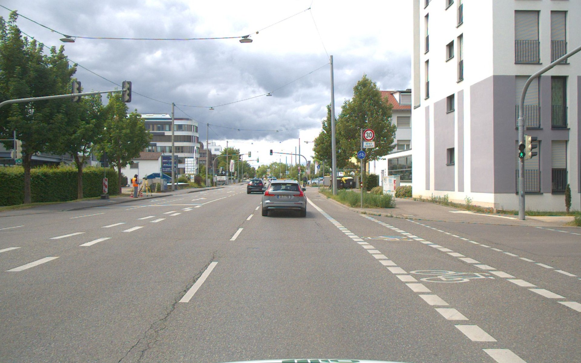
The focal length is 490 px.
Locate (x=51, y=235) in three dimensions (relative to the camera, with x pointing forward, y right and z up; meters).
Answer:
(12.67, -6.31, -1.42)

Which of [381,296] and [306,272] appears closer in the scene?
[381,296]

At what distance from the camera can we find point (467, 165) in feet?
83.6

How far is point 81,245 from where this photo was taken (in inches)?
423

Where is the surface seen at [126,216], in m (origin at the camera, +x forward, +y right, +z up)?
(18.90, -6.53, -1.41)

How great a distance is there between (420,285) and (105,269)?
501 centimetres

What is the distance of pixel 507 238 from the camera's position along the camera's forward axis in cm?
1293

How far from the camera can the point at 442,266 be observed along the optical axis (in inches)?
339

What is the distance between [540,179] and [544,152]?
4.04 feet

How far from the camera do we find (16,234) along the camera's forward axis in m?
13.3

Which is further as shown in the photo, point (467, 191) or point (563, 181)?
point (467, 191)

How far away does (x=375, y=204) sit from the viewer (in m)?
26.6

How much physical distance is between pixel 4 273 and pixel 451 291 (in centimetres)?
676

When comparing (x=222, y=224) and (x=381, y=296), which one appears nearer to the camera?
(x=381, y=296)

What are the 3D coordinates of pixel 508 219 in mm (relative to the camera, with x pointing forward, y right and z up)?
(18448, 8063, -1476)

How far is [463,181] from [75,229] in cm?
1941

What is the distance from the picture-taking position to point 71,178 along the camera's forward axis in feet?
124

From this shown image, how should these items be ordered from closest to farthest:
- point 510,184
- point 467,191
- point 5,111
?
point 510,184
point 467,191
point 5,111

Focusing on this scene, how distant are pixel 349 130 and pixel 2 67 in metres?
20.4

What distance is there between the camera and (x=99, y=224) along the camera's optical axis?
1577cm

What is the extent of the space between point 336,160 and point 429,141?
57.0ft

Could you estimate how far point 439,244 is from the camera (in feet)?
37.7

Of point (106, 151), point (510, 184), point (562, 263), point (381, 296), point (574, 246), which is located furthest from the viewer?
point (106, 151)
